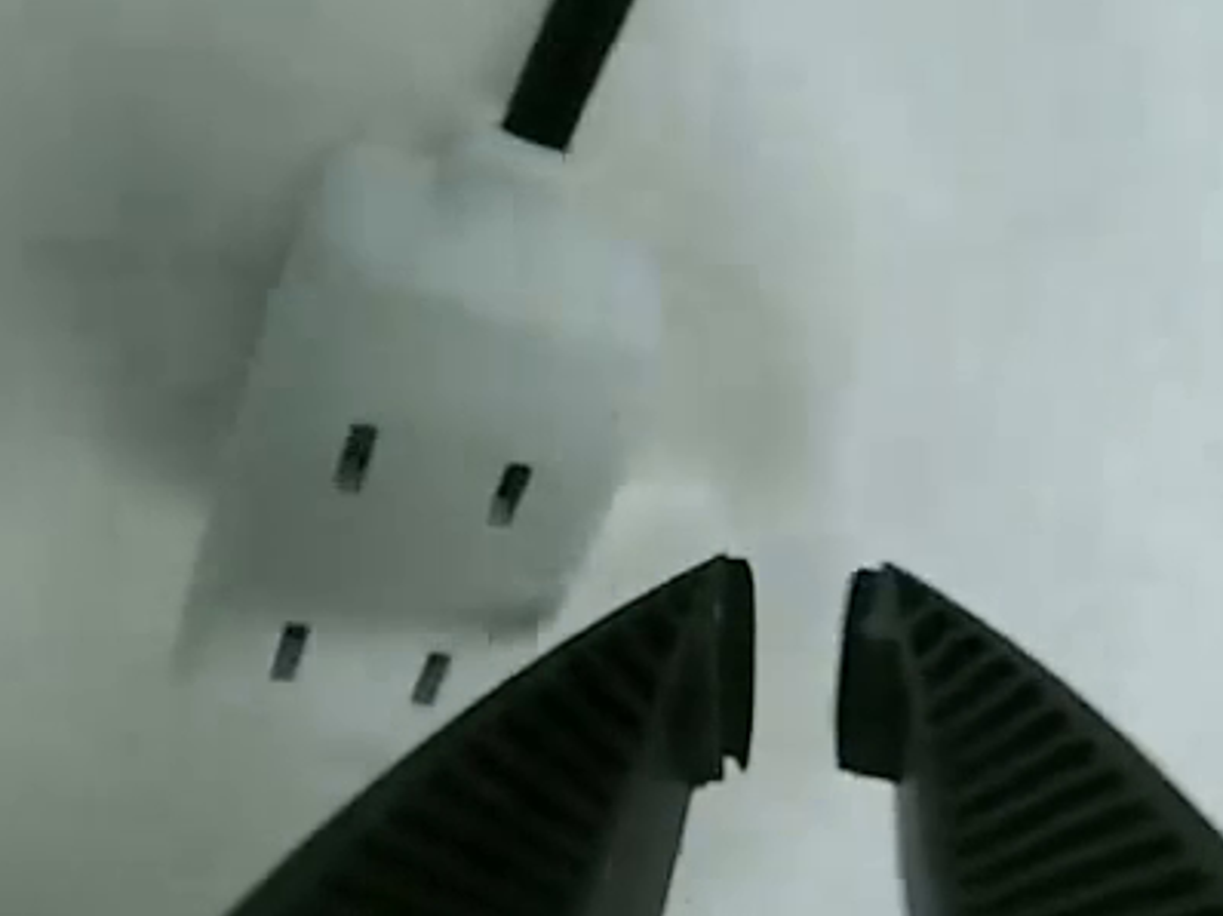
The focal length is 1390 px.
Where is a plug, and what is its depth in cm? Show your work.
Pixel: (456, 358)
Endpoints: (249, 381), (617, 491)
Apparent size = √((617 − 249)² + (491 − 381)²) = 384 px
True size ≈ 3.4 cm
Depth = focal length × true size ÷ apparent size = 1390 × 3.4 ÷ 384 = 12.3 cm
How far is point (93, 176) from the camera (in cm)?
13.1
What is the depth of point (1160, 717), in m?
0.161
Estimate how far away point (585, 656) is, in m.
0.115
